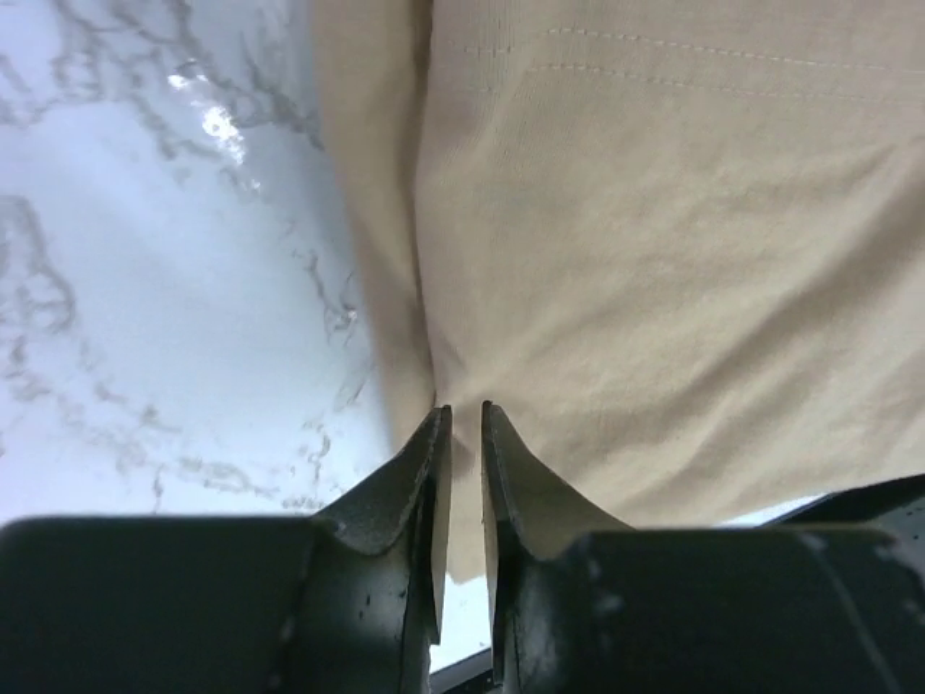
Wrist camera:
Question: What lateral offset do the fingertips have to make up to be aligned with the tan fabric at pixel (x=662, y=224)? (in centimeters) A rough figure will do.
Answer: right 5 centimeters

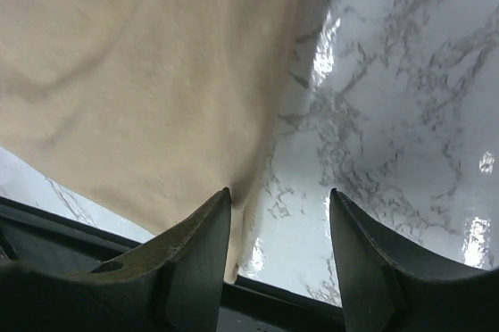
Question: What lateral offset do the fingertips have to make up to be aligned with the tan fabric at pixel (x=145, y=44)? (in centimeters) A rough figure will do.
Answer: left 6 centimeters

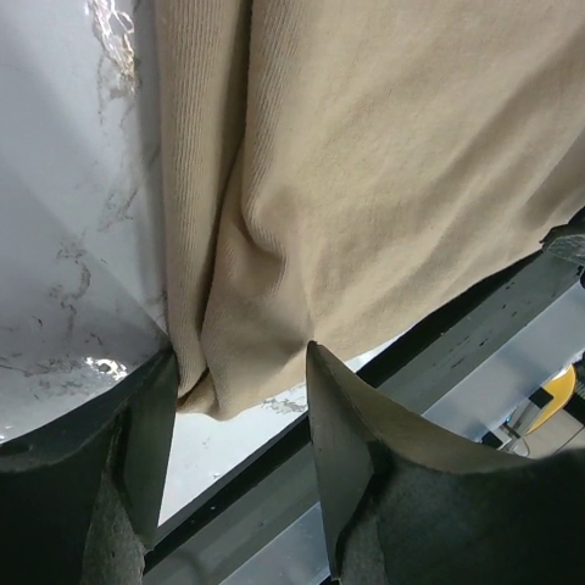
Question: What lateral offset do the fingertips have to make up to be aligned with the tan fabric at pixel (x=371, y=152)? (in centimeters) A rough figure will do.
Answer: right 4 centimeters

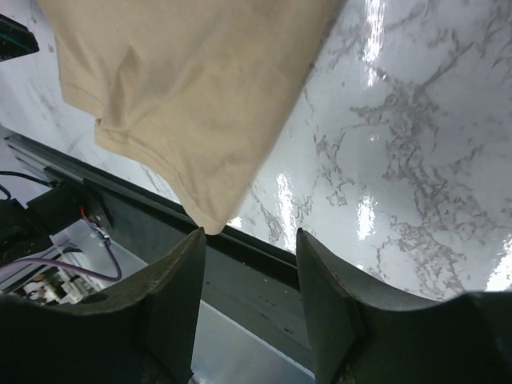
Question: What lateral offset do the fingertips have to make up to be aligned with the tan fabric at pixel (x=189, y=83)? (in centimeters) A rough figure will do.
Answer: left 4 centimeters

